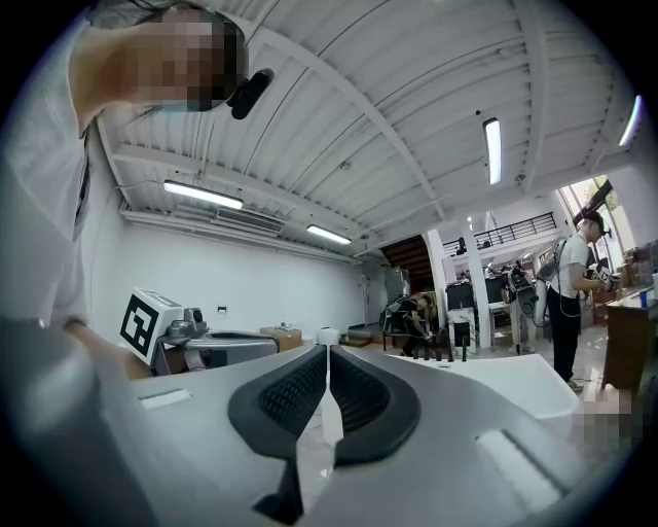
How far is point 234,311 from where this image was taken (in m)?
2.73

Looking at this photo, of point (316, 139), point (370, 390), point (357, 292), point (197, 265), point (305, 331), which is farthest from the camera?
point (357, 292)

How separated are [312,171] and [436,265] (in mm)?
3250

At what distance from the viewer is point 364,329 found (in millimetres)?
4354

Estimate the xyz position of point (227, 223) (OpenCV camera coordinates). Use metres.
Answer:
(-1.851, -0.770, 2.500)

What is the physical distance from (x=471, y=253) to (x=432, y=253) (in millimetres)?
882

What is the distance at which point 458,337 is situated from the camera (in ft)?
6.63

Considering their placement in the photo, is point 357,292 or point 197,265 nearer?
point 197,265

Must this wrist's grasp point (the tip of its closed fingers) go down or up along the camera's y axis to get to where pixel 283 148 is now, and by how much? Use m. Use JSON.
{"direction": "up", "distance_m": 1.424}

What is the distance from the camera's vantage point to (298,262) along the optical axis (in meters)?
3.96

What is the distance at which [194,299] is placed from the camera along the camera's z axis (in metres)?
2.29

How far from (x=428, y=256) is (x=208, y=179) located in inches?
194.25

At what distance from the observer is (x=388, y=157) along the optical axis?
1698 millimetres

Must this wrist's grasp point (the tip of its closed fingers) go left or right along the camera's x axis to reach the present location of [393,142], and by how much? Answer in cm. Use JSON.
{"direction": "right", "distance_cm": 70.2}

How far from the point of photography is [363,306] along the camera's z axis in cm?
519.2

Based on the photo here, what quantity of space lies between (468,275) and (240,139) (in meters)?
9.22

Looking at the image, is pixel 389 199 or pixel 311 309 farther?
pixel 311 309

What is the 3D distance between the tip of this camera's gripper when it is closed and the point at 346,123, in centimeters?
193.2

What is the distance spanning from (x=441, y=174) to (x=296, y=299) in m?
3.79

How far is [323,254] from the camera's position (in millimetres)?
4026

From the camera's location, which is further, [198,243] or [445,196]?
[198,243]

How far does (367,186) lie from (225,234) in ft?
8.73

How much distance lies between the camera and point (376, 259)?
5.11 meters

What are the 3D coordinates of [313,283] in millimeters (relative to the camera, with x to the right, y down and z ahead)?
(-429, 466, 4101)

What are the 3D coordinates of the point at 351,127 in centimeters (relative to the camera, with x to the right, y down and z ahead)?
(23.1, -146.6, 131.4)

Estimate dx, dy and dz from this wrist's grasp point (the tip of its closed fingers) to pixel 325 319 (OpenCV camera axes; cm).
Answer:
(-9.6, 139.7, 398.1)

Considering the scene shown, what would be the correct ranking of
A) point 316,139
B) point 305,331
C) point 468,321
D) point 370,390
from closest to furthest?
point 370,390, point 316,139, point 468,321, point 305,331
